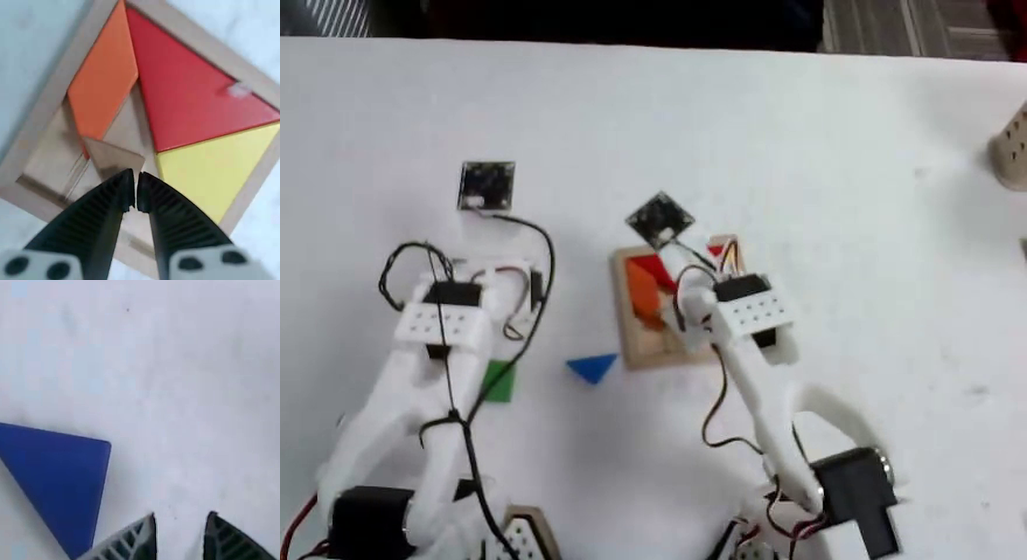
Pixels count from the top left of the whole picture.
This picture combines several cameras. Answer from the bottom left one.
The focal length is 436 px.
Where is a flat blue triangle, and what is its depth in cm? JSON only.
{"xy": [55, 478], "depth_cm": 14.7}
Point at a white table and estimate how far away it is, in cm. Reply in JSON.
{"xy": [260, 318], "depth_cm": 16.2}
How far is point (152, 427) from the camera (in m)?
0.157
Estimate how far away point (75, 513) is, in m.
0.147
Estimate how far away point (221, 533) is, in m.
0.120
